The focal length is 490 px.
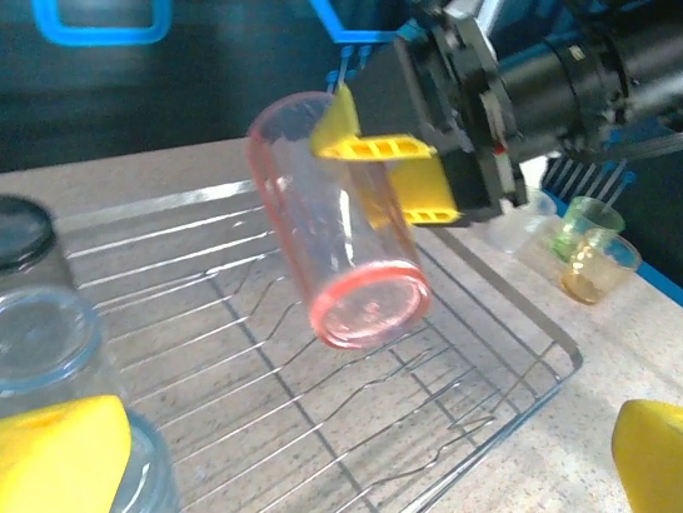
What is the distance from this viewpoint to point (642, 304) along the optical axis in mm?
644

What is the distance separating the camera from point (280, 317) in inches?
19.37

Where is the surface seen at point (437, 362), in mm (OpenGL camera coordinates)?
(98, -107, -494)

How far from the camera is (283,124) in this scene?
0.272 m

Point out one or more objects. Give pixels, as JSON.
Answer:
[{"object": "clear cups", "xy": [30, 342]}]

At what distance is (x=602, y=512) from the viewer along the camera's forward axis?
16.15 inches

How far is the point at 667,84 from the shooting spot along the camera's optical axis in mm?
226

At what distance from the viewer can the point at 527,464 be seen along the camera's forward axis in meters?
0.429

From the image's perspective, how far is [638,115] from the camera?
9.37 inches

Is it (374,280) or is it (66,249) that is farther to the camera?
(66,249)

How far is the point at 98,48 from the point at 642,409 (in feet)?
1.989

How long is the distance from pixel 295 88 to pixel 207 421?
0.509m

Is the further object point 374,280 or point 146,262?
point 146,262

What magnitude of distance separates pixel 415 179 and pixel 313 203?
0.078m

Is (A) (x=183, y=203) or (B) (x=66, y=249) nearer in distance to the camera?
(B) (x=66, y=249)

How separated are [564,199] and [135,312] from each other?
2.298 feet

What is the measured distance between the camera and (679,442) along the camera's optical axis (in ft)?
0.240

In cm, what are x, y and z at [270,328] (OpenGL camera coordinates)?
(-6.8, -7.0, -47.9)
